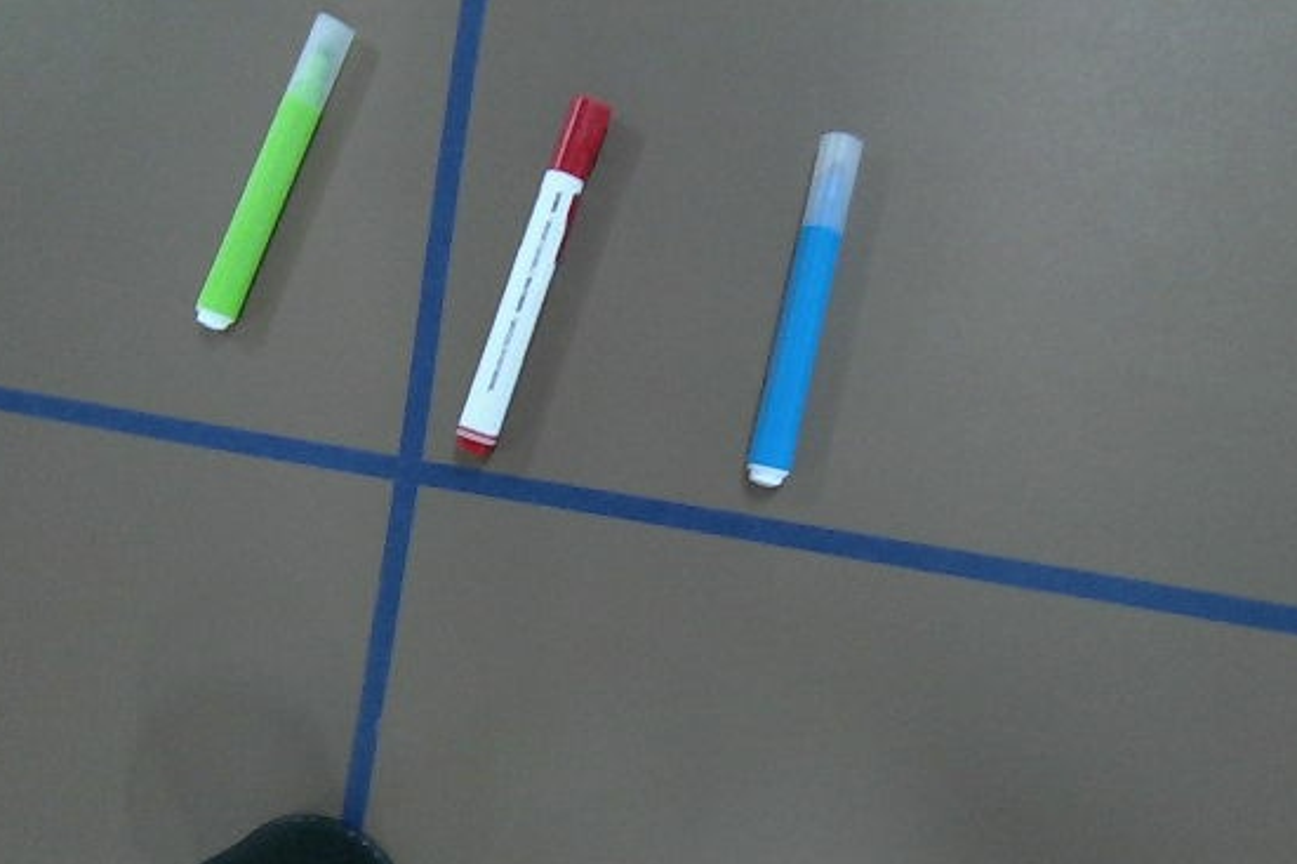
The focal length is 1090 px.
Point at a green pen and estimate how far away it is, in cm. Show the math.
Position in the image: (318, 64)
Edge pixels: (209, 328), (336, 19)
Span in pixels = sqrt((336 - 209)^2 + (328 - 19)^2) = 334 px
Actual span: about 12.8 cm
Depth = focal length * actual span / span in pixels = 1090 * 12.8 / 334 = 41.8 cm
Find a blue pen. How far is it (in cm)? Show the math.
Position in the image: (806, 304)
Edge pixels: (764, 486), (843, 132)
Span in pixels = sqrt((843 - 764)^2 + (486 - 132)^2) = 363 px
Actual span: about 12.8 cm
Depth = focal length * actual span / span in pixels = 1090 * 12.8 / 363 = 38.4 cm
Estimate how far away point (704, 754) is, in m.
0.400
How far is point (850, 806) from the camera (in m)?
0.392
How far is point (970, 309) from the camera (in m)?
0.383
